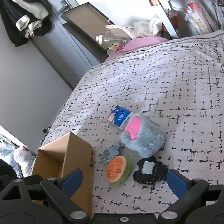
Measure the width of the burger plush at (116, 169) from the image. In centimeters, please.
5.8 cm
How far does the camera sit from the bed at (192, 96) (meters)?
0.353 m
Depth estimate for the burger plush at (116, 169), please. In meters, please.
0.303 m
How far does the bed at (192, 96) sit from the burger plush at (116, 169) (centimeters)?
25.3 cm
